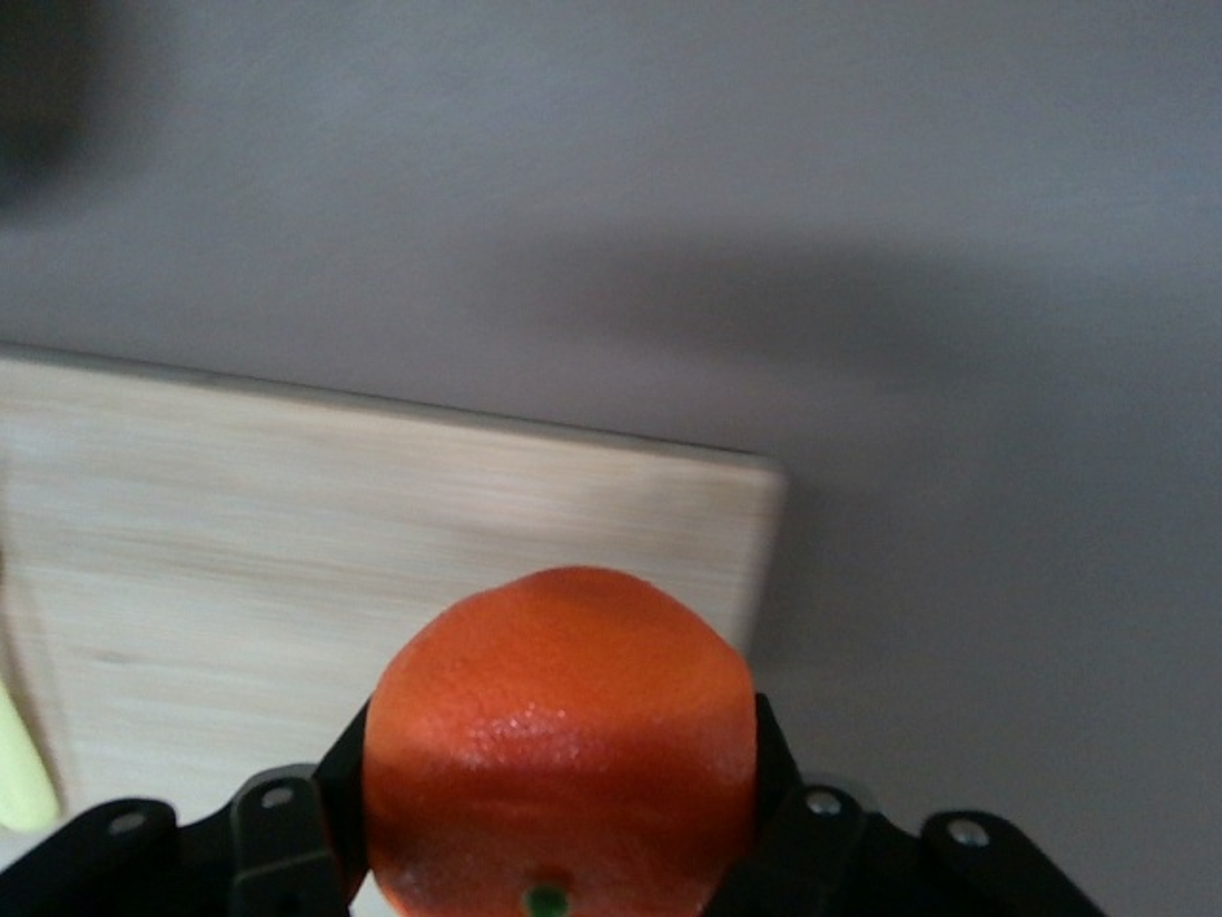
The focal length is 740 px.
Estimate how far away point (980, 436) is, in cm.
24.5
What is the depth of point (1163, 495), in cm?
25.1
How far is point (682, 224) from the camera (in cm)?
22.3
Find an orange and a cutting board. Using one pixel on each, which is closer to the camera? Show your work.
Orange: at (562, 730), depth ≈ 11.2 cm
Cutting board: at (226, 549), depth ≈ 24.9 cm
Comparison: 11.2 < 24.9
Closer to the camera: orange
